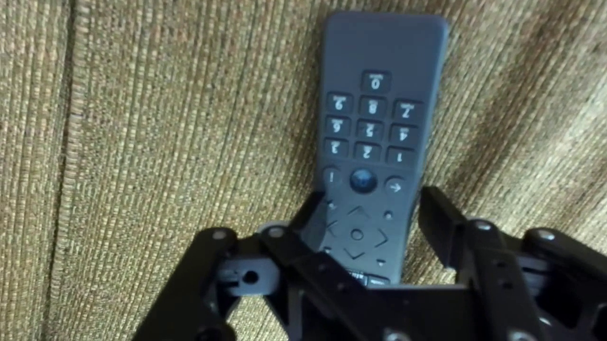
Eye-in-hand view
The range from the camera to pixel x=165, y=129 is 14.8 cm.
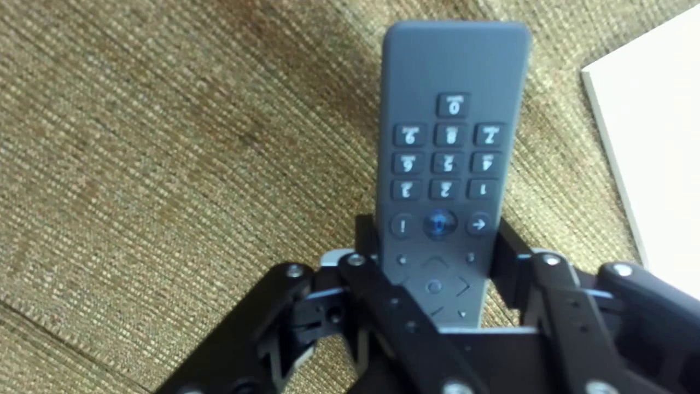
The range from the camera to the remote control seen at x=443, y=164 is 13.4 cm.
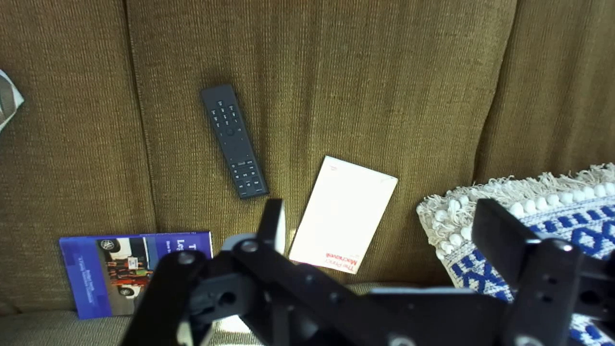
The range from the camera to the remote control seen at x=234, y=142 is 51.3 cm.
